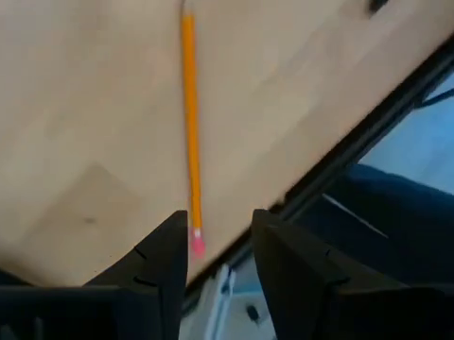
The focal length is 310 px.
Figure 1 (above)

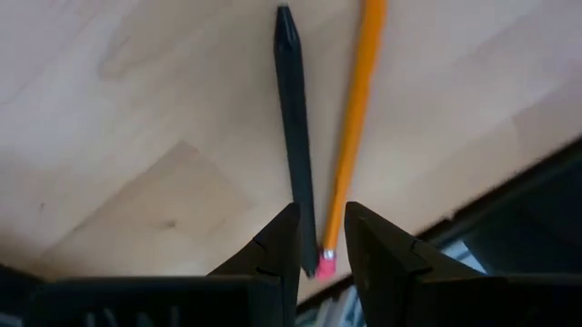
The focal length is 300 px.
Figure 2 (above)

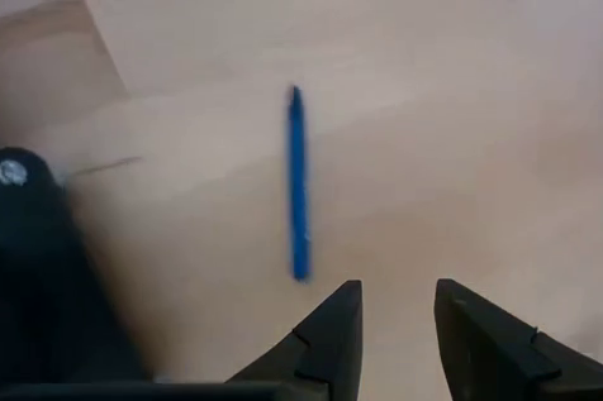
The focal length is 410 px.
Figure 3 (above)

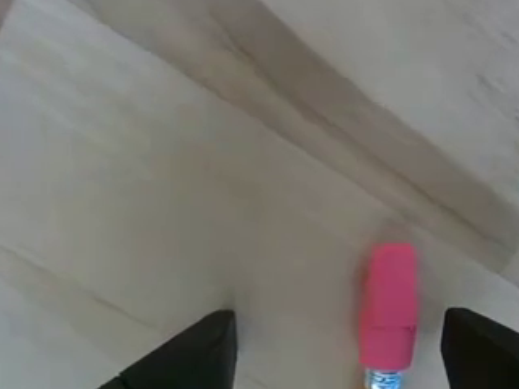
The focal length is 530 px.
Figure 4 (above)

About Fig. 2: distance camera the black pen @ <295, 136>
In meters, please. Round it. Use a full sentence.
Looking through the camera, the black pen @ <295, 136> is about 0.13 m away.

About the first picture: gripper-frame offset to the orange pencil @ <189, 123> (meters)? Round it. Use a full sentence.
The arm brings its fingertips to the orange pencil @ <189, 123> by translating the gripper 0.01 m left, 0.01 m up and 0.12 m forward.

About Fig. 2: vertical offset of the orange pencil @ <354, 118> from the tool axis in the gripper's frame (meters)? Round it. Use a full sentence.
The TCP, moving up or down in the tool frame to center on the orange pencil @ <354, 118>, needs to go 0.03 m up.

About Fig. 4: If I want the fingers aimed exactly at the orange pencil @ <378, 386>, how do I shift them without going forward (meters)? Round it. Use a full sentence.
To point right at the orange pencil @ <378, 386>, I need to shift 0.01 m right and 0.01 m down.

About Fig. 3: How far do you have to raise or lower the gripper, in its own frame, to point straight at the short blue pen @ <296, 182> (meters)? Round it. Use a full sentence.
Seen from the wrist camera, the short blue pen @ <296, 182> sits off the gripper axis vertically, at 0.01 m up.

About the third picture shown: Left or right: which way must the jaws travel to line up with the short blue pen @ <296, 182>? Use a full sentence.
To bring the tool in line with the short blue pen @ <296, 182>, nudge it left.

